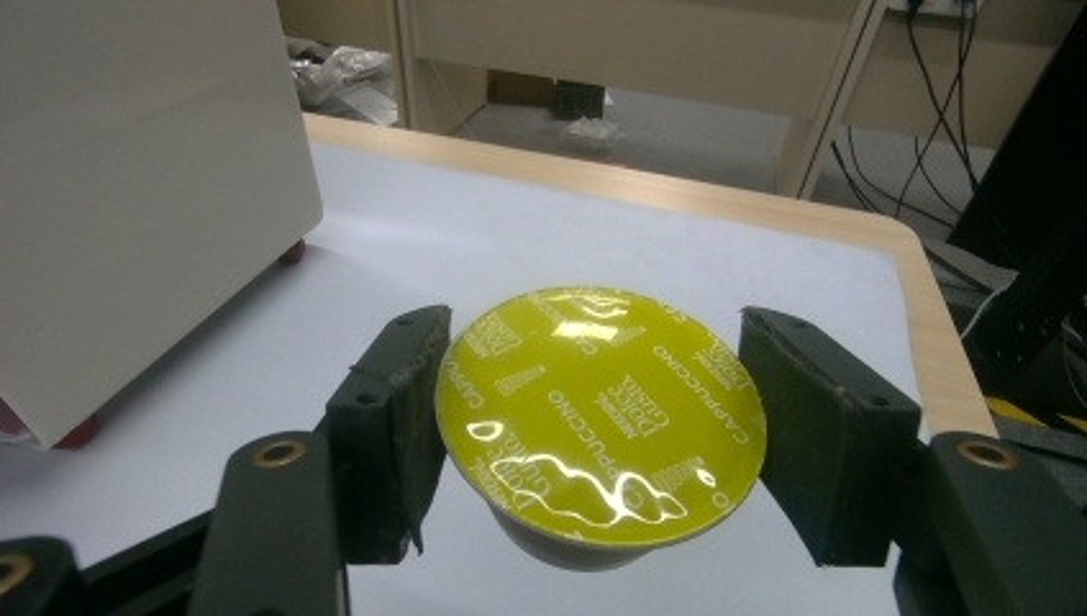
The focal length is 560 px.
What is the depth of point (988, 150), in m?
1.447
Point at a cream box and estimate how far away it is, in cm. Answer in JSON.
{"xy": [126, 193], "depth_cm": 18.5}
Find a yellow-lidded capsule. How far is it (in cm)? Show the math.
Location: (598, 409)
Endpoints: (437, 418), (762, 418)
Apparent size = 762 - 437 = 325 px
Physical size ≈ 5.0 cm
Depth = focal length * physical size / apparent size = 560 * 5.0 / 325 = 8.6 cm
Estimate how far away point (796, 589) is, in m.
0.178
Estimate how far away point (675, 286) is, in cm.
29.4
